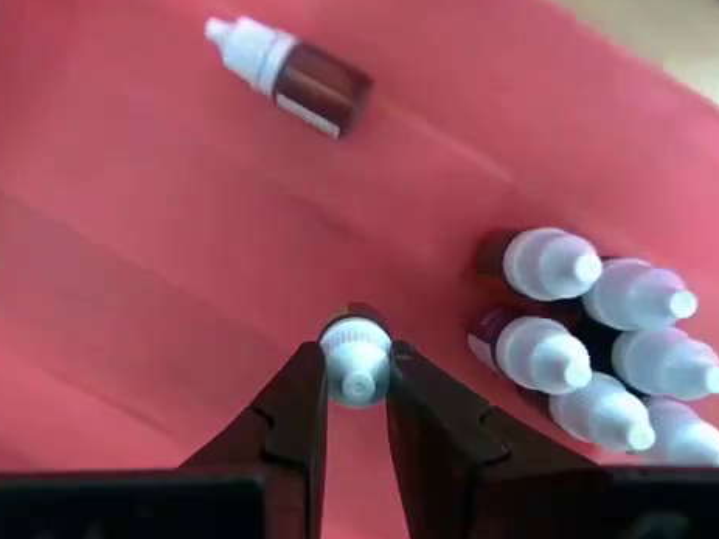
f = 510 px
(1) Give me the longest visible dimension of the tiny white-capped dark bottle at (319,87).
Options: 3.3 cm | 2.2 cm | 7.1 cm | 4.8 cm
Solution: 4.8 cm
